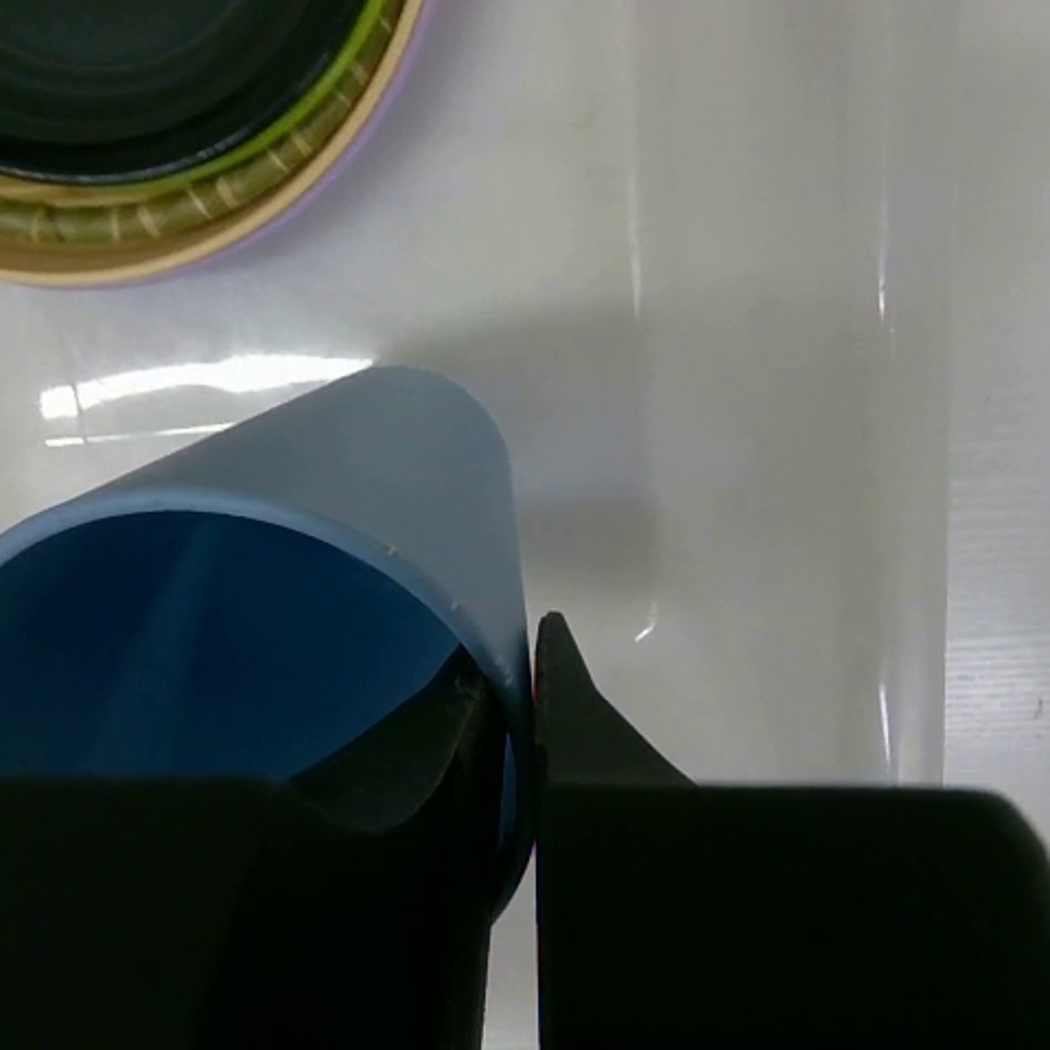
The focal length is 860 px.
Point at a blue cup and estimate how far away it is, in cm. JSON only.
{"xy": [235, 607], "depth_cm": 17.9}
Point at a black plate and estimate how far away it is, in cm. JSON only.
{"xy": [180, 143], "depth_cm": 20.0}
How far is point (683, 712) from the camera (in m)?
0.293
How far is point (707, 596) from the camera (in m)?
0.281
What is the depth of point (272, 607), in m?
0.187
